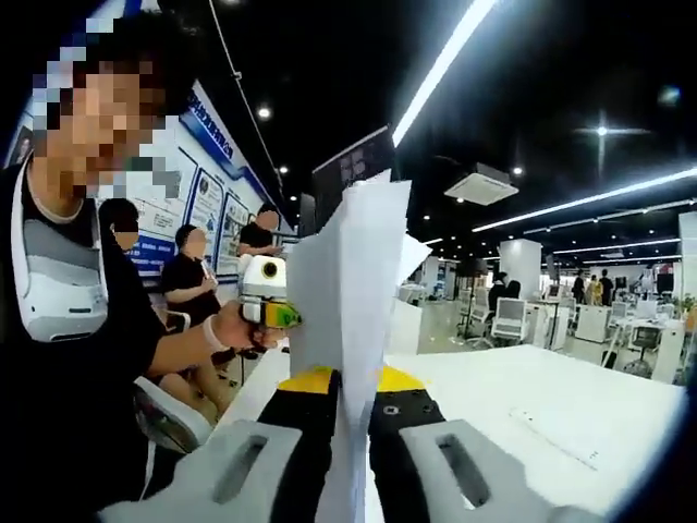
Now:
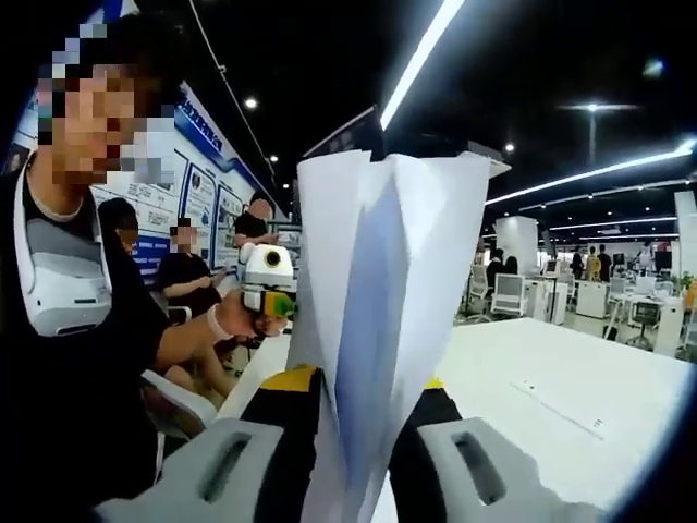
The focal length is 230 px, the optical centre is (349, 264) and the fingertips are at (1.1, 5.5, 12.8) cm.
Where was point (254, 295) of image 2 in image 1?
[253, 306]
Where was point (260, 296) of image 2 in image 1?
[260, 308]
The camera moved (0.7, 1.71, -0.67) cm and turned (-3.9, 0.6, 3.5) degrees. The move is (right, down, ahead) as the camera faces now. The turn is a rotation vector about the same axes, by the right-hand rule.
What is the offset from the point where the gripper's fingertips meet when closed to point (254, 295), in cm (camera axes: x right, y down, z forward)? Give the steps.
Same point in image 1: (253, 306)
Lens distortion: too large to triangulate
Estimated depth ~ 29.6 cm
Right of the camera ~ -13.2 cm
Down from the camera ~ 4.3 cm
Offset = (right, down, depth) - fingertips = (-13.2, 4.3, 29.6) - (1.1, 5.5, 12.8) = (-14.3, -1.2, 16.8) cm
Between the fingers? no
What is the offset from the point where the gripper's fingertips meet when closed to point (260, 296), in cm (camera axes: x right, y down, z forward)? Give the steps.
Same point in image 1: (260, 308)
Lens distortion: too large to triangulate
Estimated depth ~ 29.3 cm
Right of the camera ~ -12.1 cm
Down from the camera ~ 4.4 cm
Offset = (right, down, depth) - fingertips = (-12.1, 4.4, 29.3) - (1.1, 5.5, 12.8) = (-13.2, -1.1, 16.5) cm
Between the fingers? no
